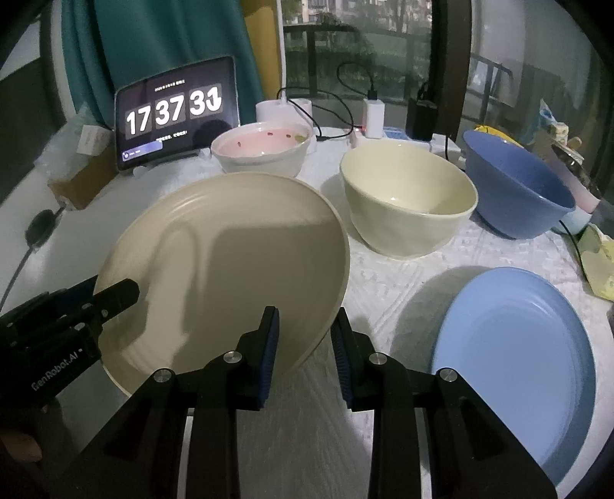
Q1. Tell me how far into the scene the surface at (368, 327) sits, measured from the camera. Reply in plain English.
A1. Seen from the camera, the surface at (368, 327) lies at a depth of 15.4 cm.

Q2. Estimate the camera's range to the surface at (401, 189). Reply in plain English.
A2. From the lens, the surface at (401, 189) is about 22.9 cm away.

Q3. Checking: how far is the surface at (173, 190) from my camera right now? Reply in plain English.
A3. The z-distance from the camera to the surface at (173, 190) is 28.5 cm.

